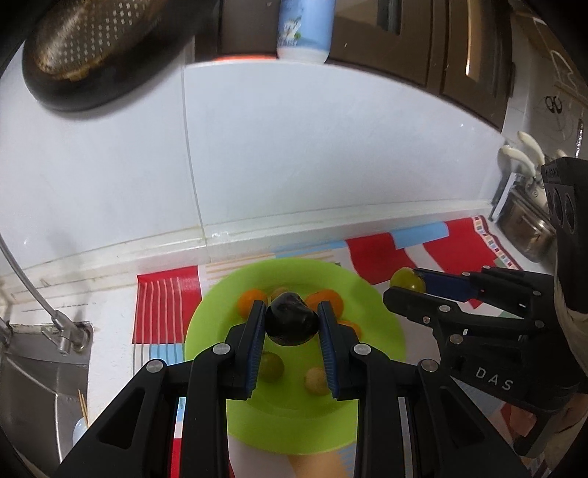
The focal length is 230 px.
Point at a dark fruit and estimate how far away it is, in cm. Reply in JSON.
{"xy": [291, 319], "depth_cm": 10.4}
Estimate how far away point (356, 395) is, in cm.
6.5
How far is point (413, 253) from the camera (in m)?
0.328
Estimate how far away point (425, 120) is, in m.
0.239
